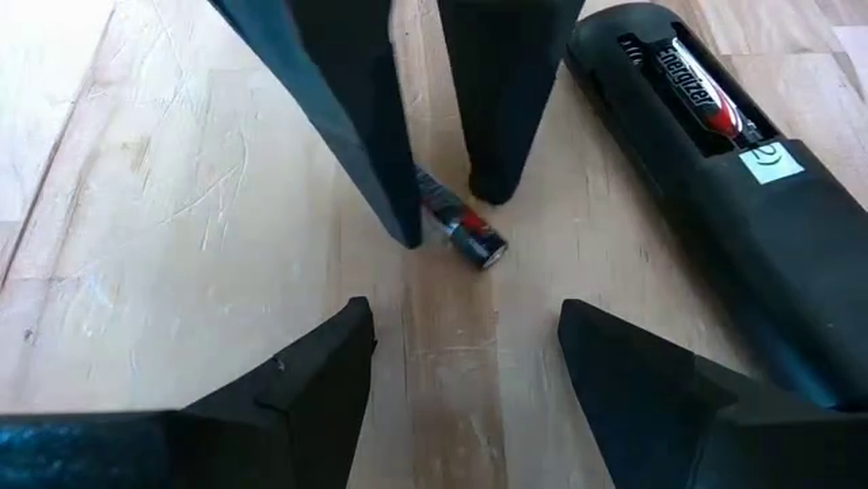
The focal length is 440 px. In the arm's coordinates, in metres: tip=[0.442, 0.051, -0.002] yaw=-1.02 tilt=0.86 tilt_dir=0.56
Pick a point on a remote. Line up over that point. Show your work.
Remote: at (734, 162)
Going straight down, the gripper lands at: (473, 326)
Error right in the picture ≈ 0.065 m
Error up in the picture ≈ 0.035 m
Picture right, in the arm's axes = (cos(yaw), sin(yaw)) = (cos(-1.02), sin(-1.02)) = (0.523, -0.852)
Picture up, in the arm's axes = (-sin(yaw), cos(yaw)) = (0.852, 0.523)
Move = error right × picture right + error up × picture up = 0.065 × (0.523, -0.852) + 0.035 × (0.852, 0.523) = (0.064, -0.037) m
Target = tip + move = (0.442, 0.051) + (0.064, -0.037) = (0.506, 0.014) m
Length of the move = √(0.064² + (-0.037)²) = 0.074 m
Already lined up (within 0.02 m)? 0.074 ≥ 0.02, so no
